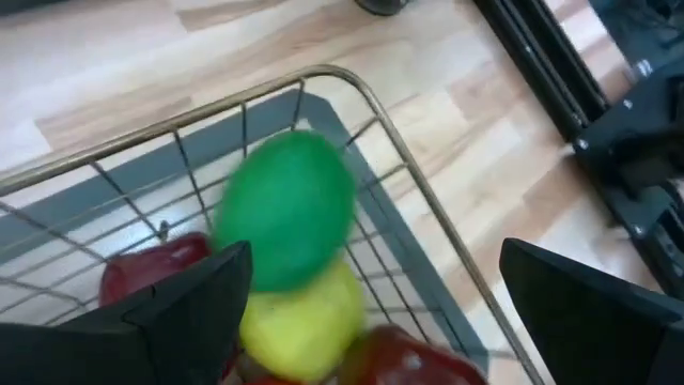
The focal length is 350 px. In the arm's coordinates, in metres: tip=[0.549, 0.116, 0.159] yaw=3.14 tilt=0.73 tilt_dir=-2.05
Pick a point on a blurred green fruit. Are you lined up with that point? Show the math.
Blurred green fruit: at (288, 209)
Where the gripper would land if it went straight down: (322, 268)
Offset right in the picture ≈ -0.020 m
Offset up in the picture ≈ 0.024 m
Picture right, in the arm's axes = (cos(yaw), sin(yaw)) = (cos(3.14), sin(3.14)) = (-1.000, 0.002)
Picture up, in the arm's axes = (-sin(yaw), cos(yaw)) = (-0.002, -1.000)
Move = offset right × picture right + offset up × picture up = -0.020 × (-1.000, 0.002) + 0.024 × (-0.002, -1.000) = (0.020, -0.024) m
Goal = tip + move = (0.549, 0.116) + (0.020, -0.024) = (0.569, 0.092) m
Length of the move = √(0.020² + (-0.024)²) = 0.031 m
Lined up (within 0.02 m)? 0.031 ≥ 0.02, so no
